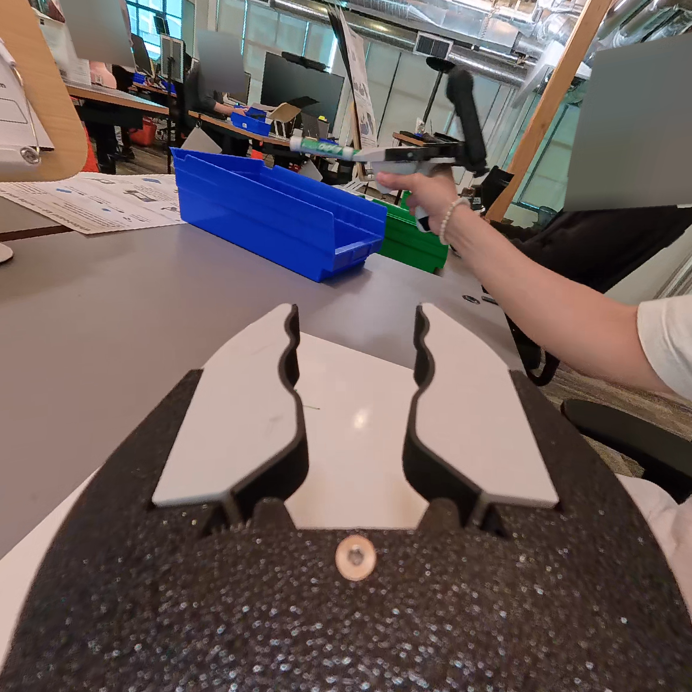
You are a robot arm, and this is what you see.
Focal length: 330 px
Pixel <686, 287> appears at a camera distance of 2872 mm.
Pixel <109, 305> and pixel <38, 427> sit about 143 mm from each other.
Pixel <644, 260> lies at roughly 852 mm from the camera.
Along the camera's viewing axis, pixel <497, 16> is 4036 mm out.
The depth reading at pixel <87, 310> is 291 mm.
